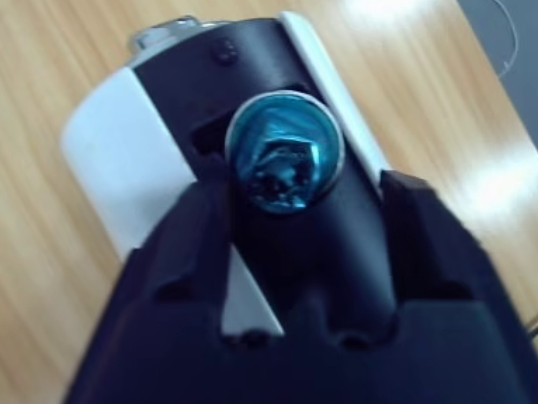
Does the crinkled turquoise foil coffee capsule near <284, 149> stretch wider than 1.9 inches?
no
